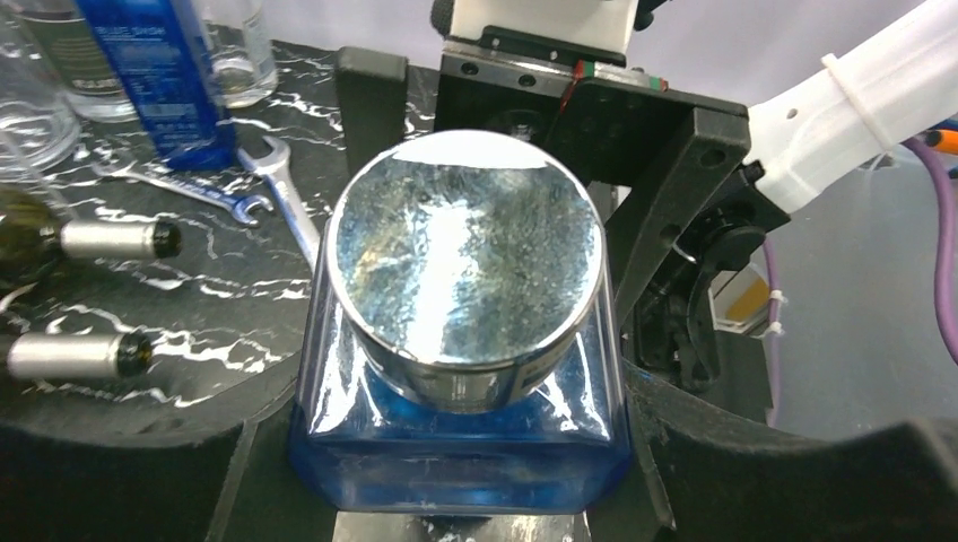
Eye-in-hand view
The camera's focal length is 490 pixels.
Input: If pixel size alone were used to judge real size, would that method underestimate or overestimate the wrench @ (121, 168) relative to the silver cap @ (463, 248)?
Output: underestimate
Input: With sorted(objs, key=lambda o: o.x), would the wrench @ (121, 168) appear after or before a detection at the image's centre column?
Output: before
Input: With fake shallow focus locked on the nearest part of the scene, which of the wrench @ (121, 168) or the wine bottle @ (37, 355) would look crisper?
Output: the wine bottle
Input: With fake shallow focus locked on the nearest part of the scene, which of the wine bottle @ (37, 355) or the silver cap @ (463, 248) would look softer?
Output: the wine bottle
Input: If you had to point to where the wrench @ (121, 168) is, would you point right or left of centre?
Output: left
Input: If a robot misplaced the blue bottle @ (460, 412) onto the wine bottle @ (37, 355)'s location, which direction in the image fixes it, right or left?
Output: right
